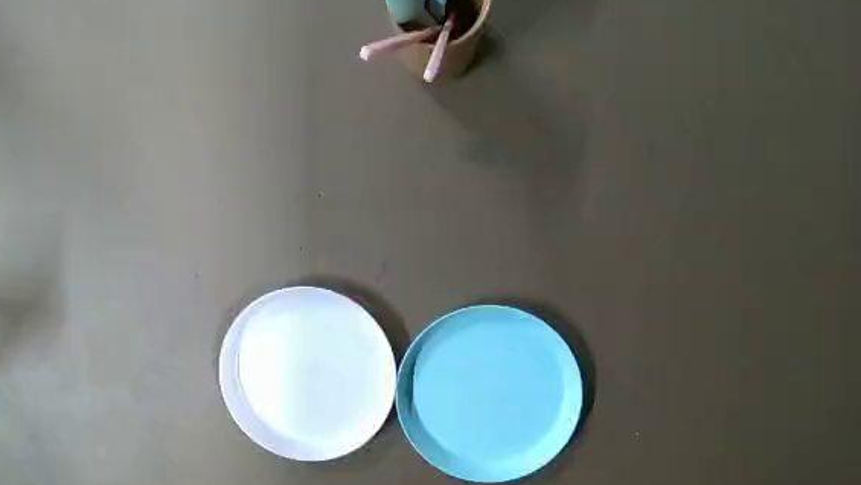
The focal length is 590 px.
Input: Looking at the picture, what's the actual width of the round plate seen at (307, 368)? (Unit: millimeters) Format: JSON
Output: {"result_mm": 182}
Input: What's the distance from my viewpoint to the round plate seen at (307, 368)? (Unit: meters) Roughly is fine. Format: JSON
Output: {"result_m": 0.62}
